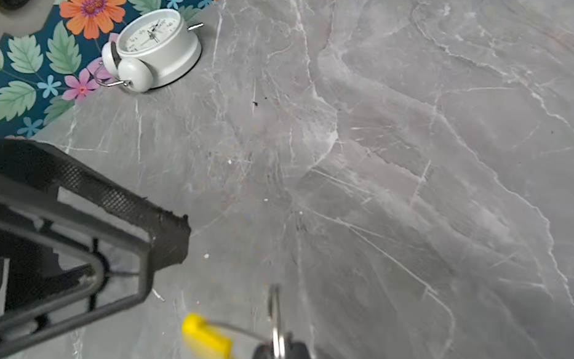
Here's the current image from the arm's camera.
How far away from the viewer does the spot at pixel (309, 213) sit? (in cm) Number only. 38.7
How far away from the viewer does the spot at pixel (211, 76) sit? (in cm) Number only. 55.4
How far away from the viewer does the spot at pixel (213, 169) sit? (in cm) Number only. 45.0
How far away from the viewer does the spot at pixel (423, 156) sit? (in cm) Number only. 39.1
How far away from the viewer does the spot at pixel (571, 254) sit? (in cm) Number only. 31.0
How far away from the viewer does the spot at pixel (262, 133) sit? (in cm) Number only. 46.4
